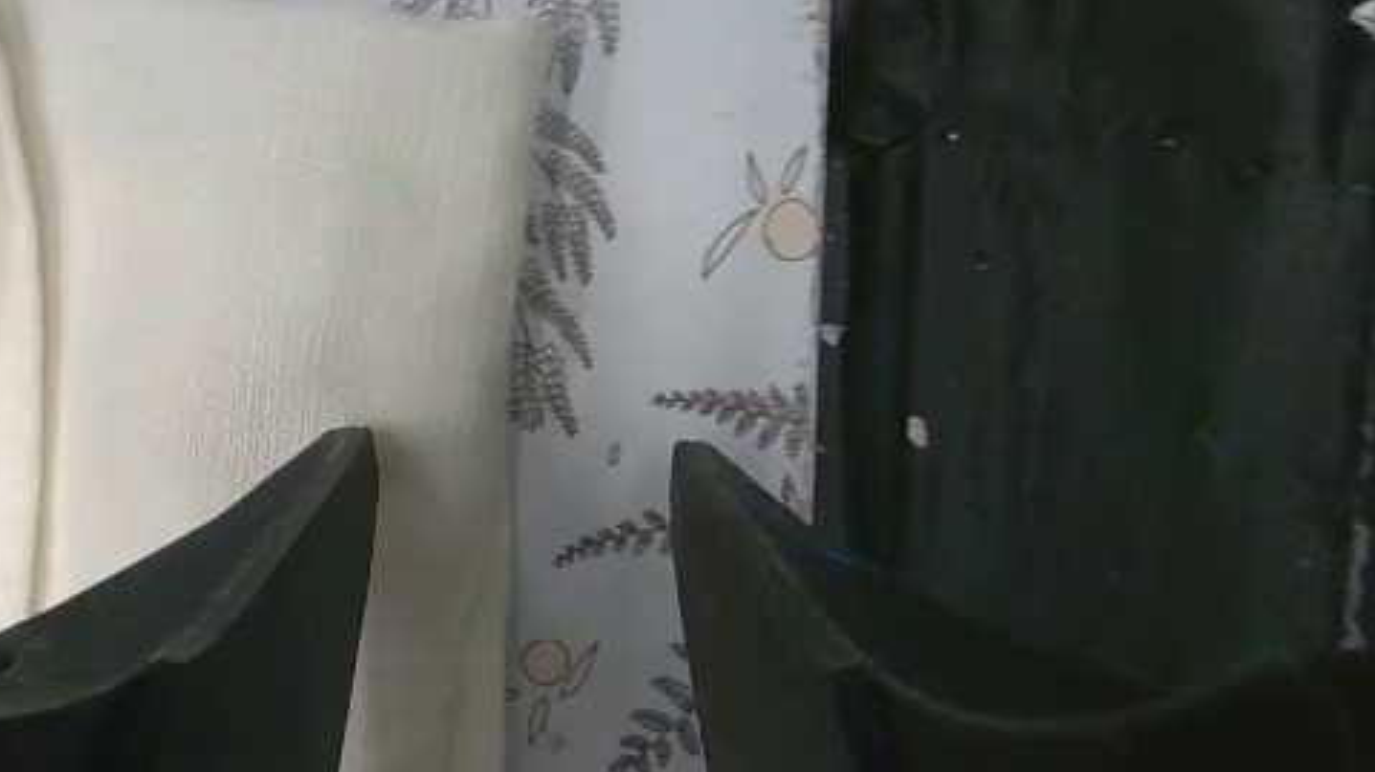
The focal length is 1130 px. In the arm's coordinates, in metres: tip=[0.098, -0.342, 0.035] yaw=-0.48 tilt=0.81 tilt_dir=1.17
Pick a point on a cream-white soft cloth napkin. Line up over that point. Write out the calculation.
Cream-white soft cloth napkin: pixel (24, 248)
Where the gripper would land: (527, 445)
Gap right in the picture ≈ -0.073 m
Gap up in the picture ≈ 0.028 m
Picture right, in the arm's axes = (cos(yaw), sin(yaw)) = (cos(-0.48), sin(-0.48)) = (0.887, -0.462)
Picture up, in the arm's axes = (-sin(yaw), cos(yaw)) = (0.462, 0.887)
Move = gap right × picture right + gap up × picture up = -0.073 × (0.887, -0.462) + 0.028 × (0.462, 0.887) = (-0.052, 0.059) m
Goal = tip + move = (0.098, -0.342) + (-0.052, 0.059) = (0.046, -0.283) m
Distance to move = √((-0.052)² + 0.059²) = 0.079 m
Lined up to begin with (within 0.02 m)? 0.079 ≥ 0.02, so no
